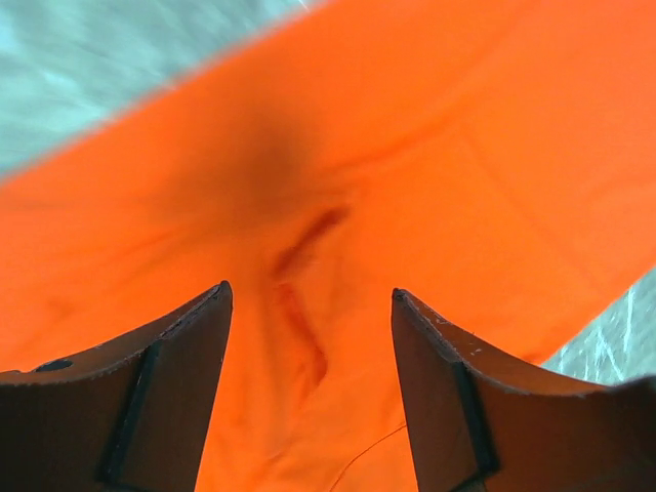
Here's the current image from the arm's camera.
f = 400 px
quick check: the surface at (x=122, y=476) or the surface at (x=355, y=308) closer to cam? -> The surface at (x=122, y=476).
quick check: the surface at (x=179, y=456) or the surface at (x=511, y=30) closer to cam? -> The surface at (x=179, y=456).
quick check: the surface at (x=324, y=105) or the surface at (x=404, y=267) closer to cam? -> The surface at (x=324, y=105).
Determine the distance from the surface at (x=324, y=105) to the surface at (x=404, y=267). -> Straight line: 4.7 in.
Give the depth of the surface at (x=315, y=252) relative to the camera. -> Its depth is about 10.0 in.
